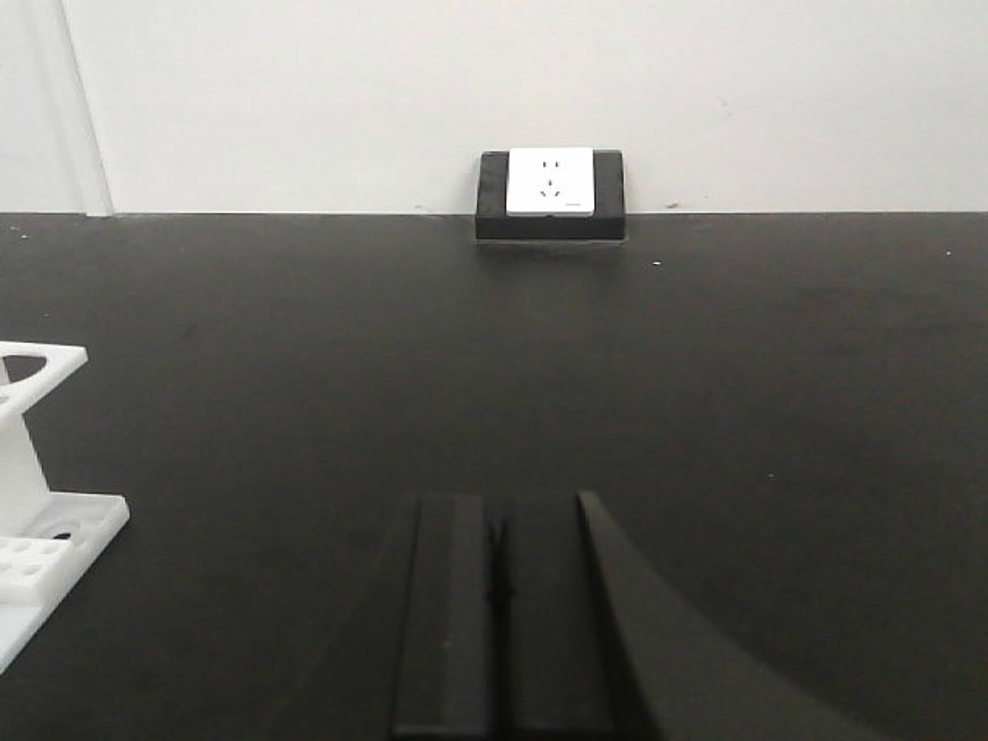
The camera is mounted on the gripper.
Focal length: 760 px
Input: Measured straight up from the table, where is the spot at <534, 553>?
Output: 17.6 cm
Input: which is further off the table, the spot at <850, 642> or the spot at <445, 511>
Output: the spot at <445, 511>
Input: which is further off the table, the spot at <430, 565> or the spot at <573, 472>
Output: the spot at <430, 565>
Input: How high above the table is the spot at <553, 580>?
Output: 17.7 cm
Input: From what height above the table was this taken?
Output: 24.4 cm
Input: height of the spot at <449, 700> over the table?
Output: 18.4 cm
